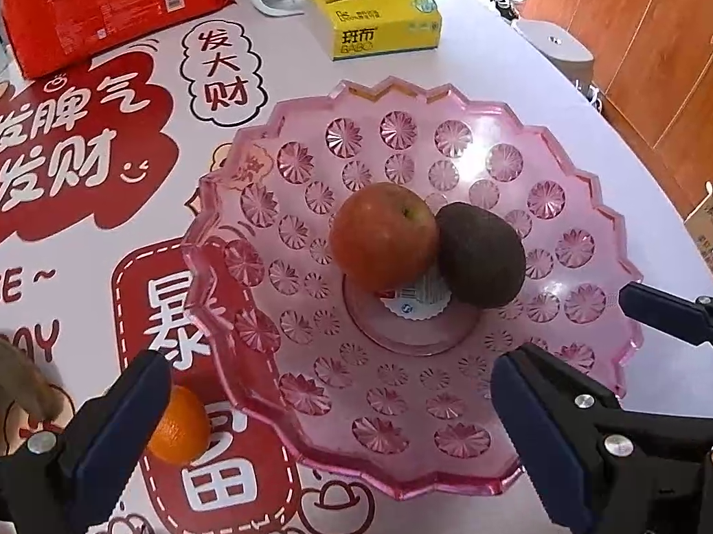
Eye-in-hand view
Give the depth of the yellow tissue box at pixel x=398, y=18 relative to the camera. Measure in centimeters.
40.2 cm.
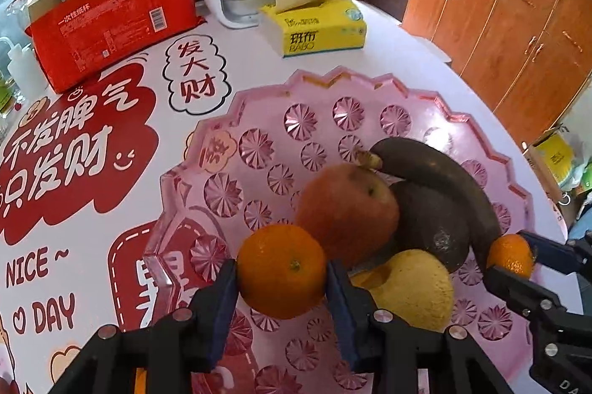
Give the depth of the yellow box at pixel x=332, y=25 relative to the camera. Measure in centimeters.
28.0 cm.
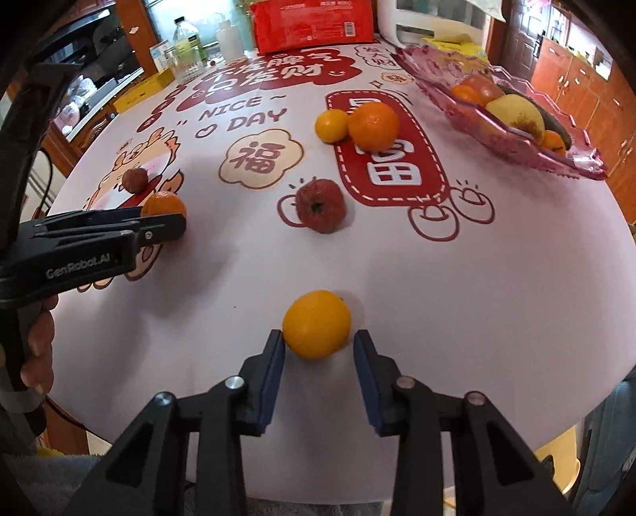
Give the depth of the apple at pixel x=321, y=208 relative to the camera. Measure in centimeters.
13.9 cm.
